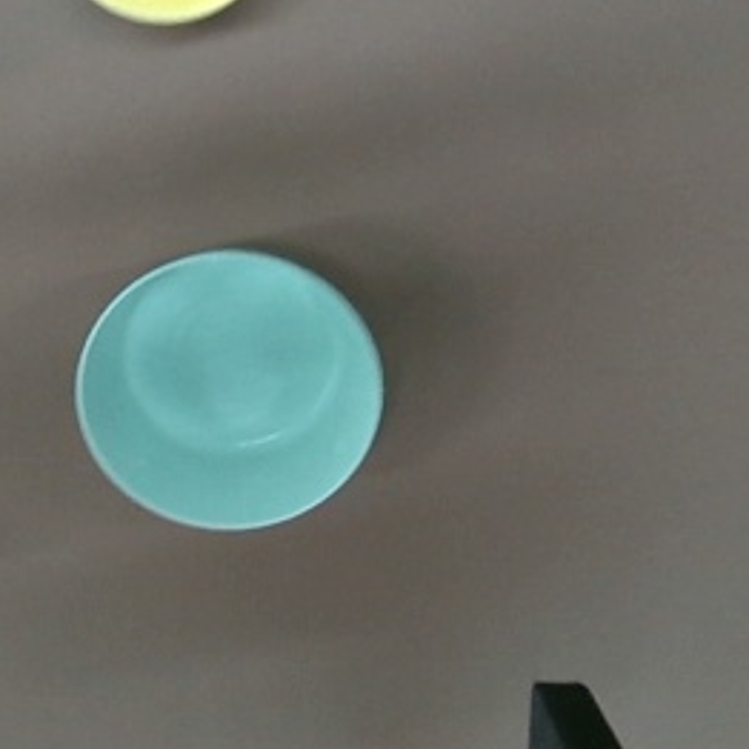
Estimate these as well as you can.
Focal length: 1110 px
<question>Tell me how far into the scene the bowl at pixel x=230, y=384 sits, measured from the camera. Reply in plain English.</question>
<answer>Measured from the camera, the bowl at pixel x=230, y=384 is 48.8 cm away.</answer>
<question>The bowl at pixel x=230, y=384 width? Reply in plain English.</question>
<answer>The physical width of the bowl at pixel x=230, y=384 comes out to 12.7 cm.</answer>
